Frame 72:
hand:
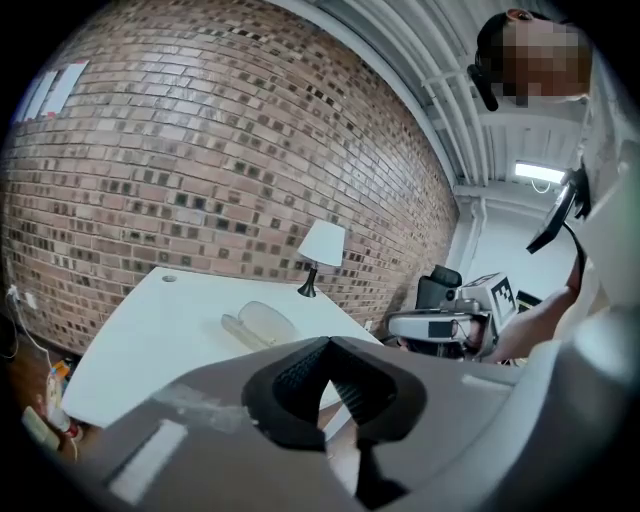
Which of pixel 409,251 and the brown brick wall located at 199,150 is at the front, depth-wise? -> The brown brick wall located at 199,150.
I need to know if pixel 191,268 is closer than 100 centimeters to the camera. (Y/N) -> Y.
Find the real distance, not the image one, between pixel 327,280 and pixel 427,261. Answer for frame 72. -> 163.3 centimeters.
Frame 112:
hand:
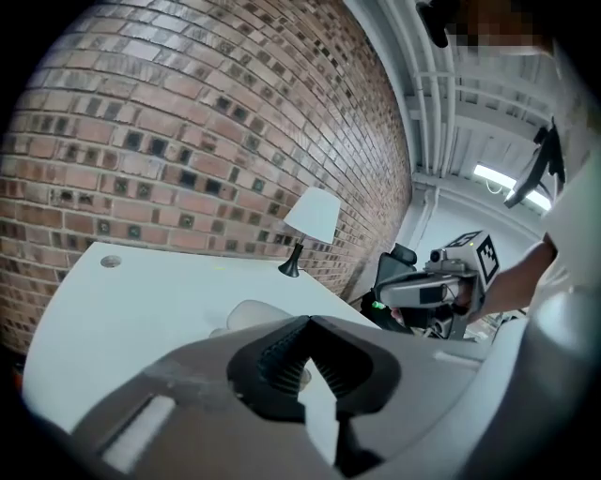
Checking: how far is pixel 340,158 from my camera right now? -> 69.8 centimeters.
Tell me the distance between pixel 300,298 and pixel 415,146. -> 268.0 centimeters.
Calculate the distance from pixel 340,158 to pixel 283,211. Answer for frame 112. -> 44.8 centimeters.
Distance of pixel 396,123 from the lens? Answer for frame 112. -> 101.1 centimeters.
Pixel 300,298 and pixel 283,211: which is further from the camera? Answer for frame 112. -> Pixel 283,211.
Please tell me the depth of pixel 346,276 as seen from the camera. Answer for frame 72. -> 102.7 centimeters.
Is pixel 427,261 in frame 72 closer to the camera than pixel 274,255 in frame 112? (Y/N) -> N.
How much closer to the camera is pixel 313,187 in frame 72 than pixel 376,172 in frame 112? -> 31.0 centimeters.
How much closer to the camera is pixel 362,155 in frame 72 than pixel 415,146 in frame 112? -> 80.0 centimeters.
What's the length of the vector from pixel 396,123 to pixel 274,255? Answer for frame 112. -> 168.2 centimeters.
